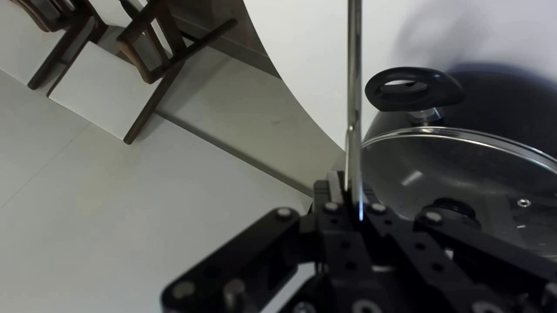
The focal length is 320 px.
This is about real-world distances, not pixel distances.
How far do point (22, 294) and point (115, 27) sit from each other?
1145 mm

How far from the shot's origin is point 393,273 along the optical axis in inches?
3.93

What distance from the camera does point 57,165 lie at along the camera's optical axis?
1.315 metres

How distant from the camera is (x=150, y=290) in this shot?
1.097 metres

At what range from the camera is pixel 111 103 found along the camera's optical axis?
1374 mm

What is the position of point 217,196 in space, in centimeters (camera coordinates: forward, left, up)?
(126.4, 23.8, -16.0)

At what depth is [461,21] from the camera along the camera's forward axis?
31.4 cm

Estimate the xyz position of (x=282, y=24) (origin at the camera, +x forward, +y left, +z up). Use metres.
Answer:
(0.434, -0.006, 0.179)

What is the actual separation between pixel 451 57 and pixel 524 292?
310 mm

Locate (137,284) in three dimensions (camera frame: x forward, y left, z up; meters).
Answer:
(1.105, 0.485, -0.444)

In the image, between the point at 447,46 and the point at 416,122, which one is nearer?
the point at 416,122

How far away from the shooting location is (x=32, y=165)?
4.300ft

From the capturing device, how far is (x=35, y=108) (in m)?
1.446

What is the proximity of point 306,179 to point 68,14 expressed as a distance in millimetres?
1249

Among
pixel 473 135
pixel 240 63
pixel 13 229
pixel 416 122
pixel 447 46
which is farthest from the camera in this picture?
pixel 240 63

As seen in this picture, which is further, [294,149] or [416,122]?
[294,149]

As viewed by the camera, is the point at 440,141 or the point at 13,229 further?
the point at 13,229

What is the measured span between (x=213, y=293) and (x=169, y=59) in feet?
4.303

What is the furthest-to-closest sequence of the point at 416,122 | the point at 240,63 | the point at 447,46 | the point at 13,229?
the point at 240,63 → the point at 13,229 → the point at 447,46 → the point at 416,122

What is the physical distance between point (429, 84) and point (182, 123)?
1.295 meters

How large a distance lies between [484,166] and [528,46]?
125 millimetres

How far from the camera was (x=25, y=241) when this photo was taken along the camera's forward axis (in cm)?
116.4

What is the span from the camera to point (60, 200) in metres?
1.244
